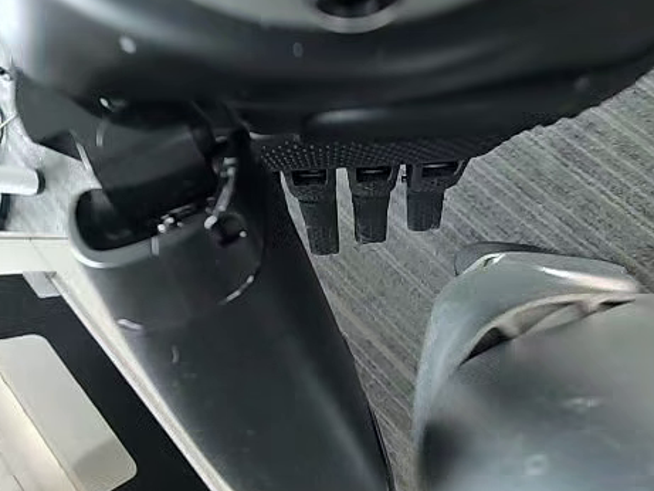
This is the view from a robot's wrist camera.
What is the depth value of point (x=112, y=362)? 0.676m.
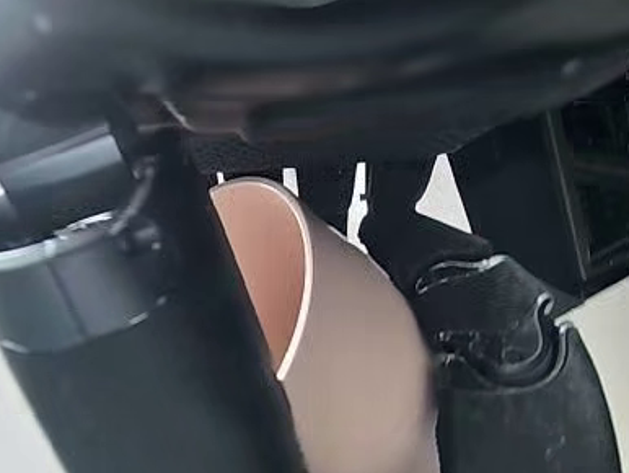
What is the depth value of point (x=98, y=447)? 0.066m.
